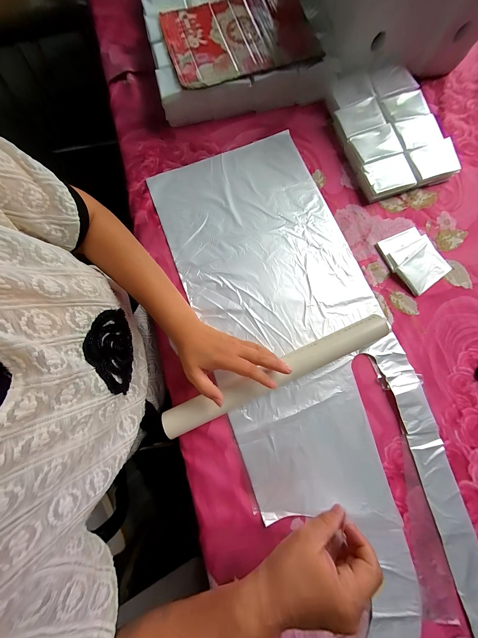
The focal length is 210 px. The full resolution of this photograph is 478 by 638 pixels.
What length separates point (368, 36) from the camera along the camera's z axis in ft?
1.193

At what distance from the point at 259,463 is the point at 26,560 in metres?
0.252

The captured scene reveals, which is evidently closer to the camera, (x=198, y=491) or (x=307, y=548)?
(x=307, y=548)

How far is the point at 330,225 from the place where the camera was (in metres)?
0.398

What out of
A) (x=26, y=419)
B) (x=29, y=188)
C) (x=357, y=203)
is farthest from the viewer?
(x=357, y=203)

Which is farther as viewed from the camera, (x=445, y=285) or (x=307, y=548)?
(x=445, y=285)

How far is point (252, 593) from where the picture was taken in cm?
20.2

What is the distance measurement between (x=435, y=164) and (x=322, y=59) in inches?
10.91

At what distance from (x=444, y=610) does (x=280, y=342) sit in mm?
404

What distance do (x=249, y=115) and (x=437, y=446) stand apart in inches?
26.28

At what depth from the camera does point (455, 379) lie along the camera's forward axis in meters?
0.344

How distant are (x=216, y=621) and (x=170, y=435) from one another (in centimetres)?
17.2

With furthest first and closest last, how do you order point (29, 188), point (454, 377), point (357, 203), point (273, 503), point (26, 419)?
point (357, 203) → point (454, 377) → point (273, 503) → point (29, 188) → point (26, 419)

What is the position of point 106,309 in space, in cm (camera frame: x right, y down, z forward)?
(-15.4, -1.1, 24.8)

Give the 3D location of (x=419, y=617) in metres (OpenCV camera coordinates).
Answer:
(0.232, 0.383, 0.275)

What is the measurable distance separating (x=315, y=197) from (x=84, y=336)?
436mm

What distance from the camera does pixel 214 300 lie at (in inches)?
14.61

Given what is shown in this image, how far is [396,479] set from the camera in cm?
31.6

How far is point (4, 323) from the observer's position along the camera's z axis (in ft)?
0.536

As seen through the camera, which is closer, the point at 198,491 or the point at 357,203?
the point at 198,491

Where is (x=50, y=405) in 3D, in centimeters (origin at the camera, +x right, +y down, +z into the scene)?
(-16.0, 7.4, 18.2)

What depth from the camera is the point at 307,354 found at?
32.4 cm

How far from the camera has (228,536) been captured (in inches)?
11.58
